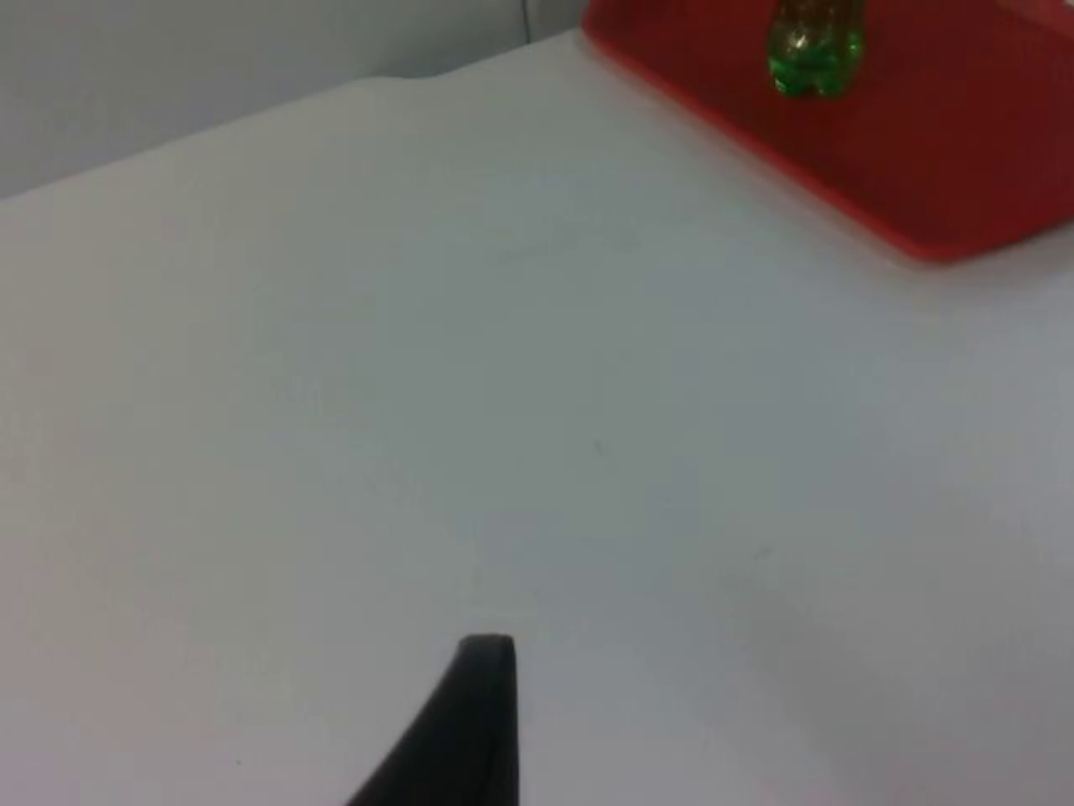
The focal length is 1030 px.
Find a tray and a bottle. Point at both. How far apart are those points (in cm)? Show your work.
Tray: pixel (972, 150), depth ≈ 62.3 cm
Bottle: pixel (813, 47), depth ≈ 64.7 cm
Gap across the image ≈ 11.4 cm
Depth gap = 64.7 − 62.3 = 2.4 cm
Distance = √(gap across the image² + depth gap²) = √(11.4² + 2.4²) = 11.6 cm
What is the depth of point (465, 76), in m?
0.735
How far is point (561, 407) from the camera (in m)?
0.523
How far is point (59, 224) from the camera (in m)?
0.661
